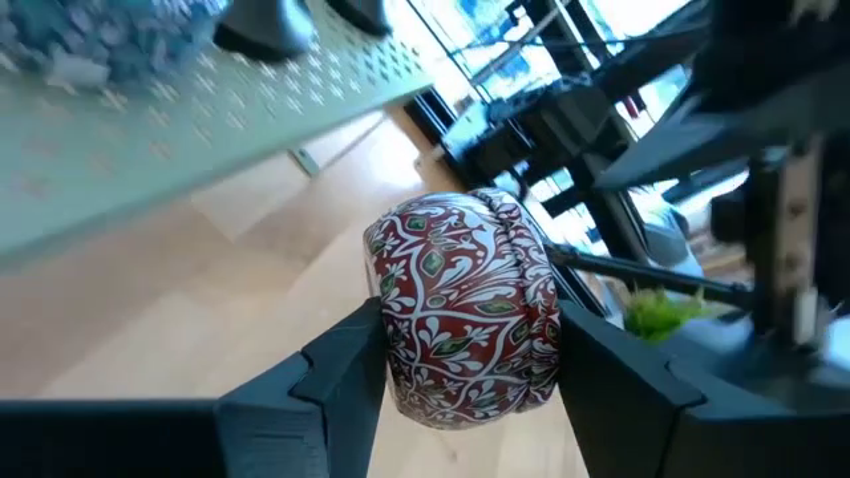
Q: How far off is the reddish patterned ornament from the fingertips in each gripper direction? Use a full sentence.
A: To touch the reddish patterned ornament, the robot must shift its gripper 3 millimeters left, 16 millimeters up and 11 millimeters back.
